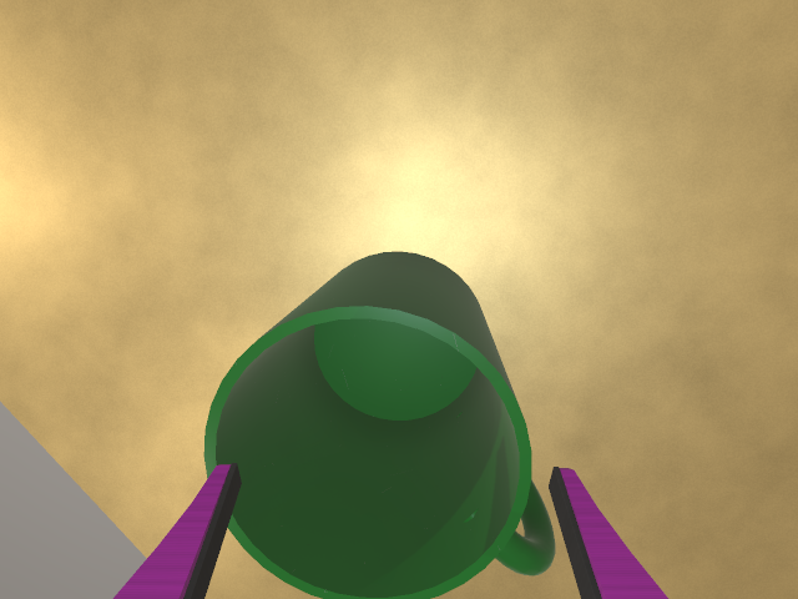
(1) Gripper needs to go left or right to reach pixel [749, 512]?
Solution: Right
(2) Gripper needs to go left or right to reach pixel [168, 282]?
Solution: Left
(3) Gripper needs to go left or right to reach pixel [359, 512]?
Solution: Left
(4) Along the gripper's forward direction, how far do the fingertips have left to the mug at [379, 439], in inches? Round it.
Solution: 3in
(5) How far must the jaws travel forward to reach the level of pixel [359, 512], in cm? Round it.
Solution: 2cm
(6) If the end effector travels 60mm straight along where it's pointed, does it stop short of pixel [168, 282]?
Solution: Yes
